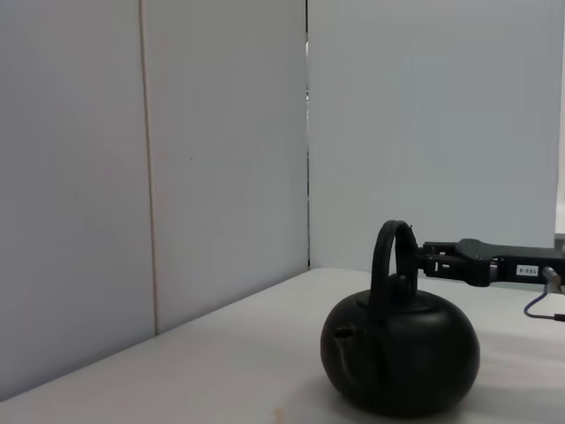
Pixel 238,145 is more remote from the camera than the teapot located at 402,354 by 0.36 metres.
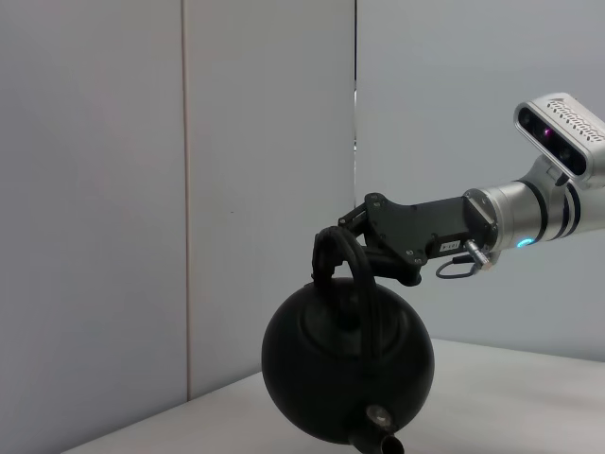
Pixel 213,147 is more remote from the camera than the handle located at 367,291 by 0.32 metres.
